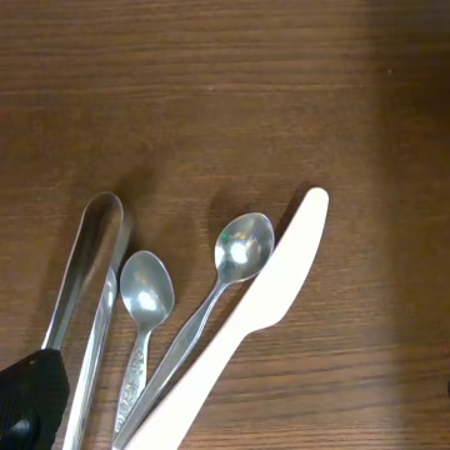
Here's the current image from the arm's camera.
Query: If the robot finishes with the spoon located at column 144, row 283 and moves on to the white knife located at column 264, row 305, is its sideways motion in the image to the right or left?
Result: right
Query: If one person said the spoon located at column 144, row 283 is left of the white knife located at column 264, row 305 and another said the white knife located at column 264, row 305 is left of the spoon located at column 144, row 283, which claim would be wrong, the second claim or the first claim?
Result: the second claim
Query: If you slide a sheet of paper up over the printed photo from its bottom edge, which of the white utensil handle located at column 164, row 429 or the white knife located at column 264, row 305 gets hidden first?
Result: the white utensil handle
Query: Using screen coordinates where y increases downward, is the dy needed to move a cursor from the spoon located at column 144, row 283 to the white utensil handle located at column 164, row 429 positive or negative?
Result: positive
